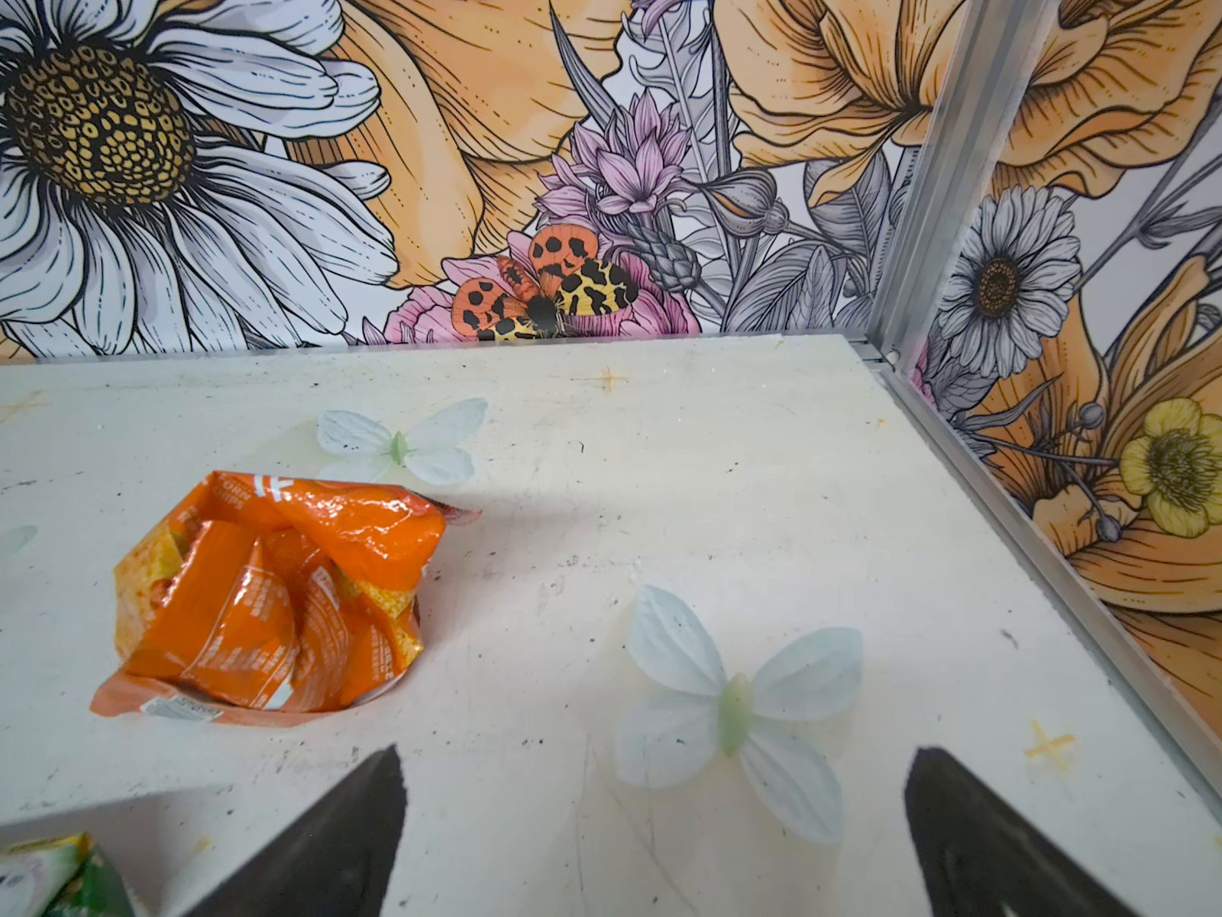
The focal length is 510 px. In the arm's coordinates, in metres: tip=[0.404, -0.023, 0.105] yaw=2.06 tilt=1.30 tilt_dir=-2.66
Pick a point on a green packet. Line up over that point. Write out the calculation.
Green packet: pixel (56, 876)
Going straight down, the gripper lands at: (643, 907)
Offset right in the image ≈ -0.161 m
Offset up in the image ≈ 0.003 m
Image right, in the arm's axes = (cos(yaw), sin(yaw)) = (cos(2.06), sin(2.06)) = (-0.470, 0.883)
Image up, in the arm's axes = (-sin(yaw), cos(yaw)) = (-0.883, -0.470)
Move = offset right × image right + offset up × image up = -0.161 × (-0.470, 0.883) + 0.003 × (-0.883, -0.470) = (0.073, -0.144) m
Goal = tip + move = (0.404, -0.023) + (0.073, -0.144) = (0.477, -0.167) m
Length of the move = √(0.073² + (-0.144)²) = 0.161 m
Lined up before moving (within 0.02 m)? 0.161 ≥ 0.02, so no
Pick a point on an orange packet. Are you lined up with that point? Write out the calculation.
Orange packet: pixel (266, 587)
Going straight down, the gripper lands at: (643, 907)
Offset right in the image ≈ -0.115 m
Offset up in the image ≈ 0.061 m
Image right, in the arm's axes = (cos(yaw), sin(yaw)) = (cos(2.06), sin(2.06)) = (-0.470, 0.883)
Image up, in the arm's axes = (-sin(yaw), cos(yaw)) = (-0.883, -0.470)
Move = offset right × image right + offset up × image up = -0.115 × (-0.470, 0.883) + 0.061 × (-0.883, -0.470) = (0.000, -0.130) m
Goal = tip + move = (0.404, -0.023) + (0.000, -0.130) = (0.404, -0.153) m
Length of the move = √(0.000² + (-0.130)²) = 0.130 m
Lined up (within 0.02 m)? 0.130 ≥ 0.02, so no
